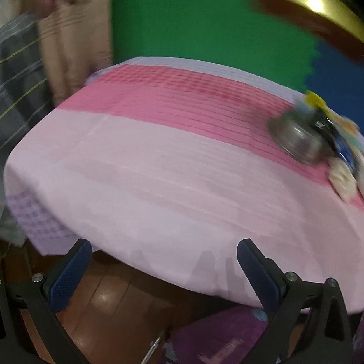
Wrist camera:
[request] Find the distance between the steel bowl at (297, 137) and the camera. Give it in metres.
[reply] ~0.230 m
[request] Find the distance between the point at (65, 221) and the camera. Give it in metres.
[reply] ~0.158 m
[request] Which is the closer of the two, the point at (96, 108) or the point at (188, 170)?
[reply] the point at (188, 170)
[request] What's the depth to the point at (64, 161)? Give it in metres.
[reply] ~0.202 m
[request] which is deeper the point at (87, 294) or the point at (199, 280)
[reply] the point at (87, 294)
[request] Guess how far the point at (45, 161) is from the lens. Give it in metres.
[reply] ~0.201 m
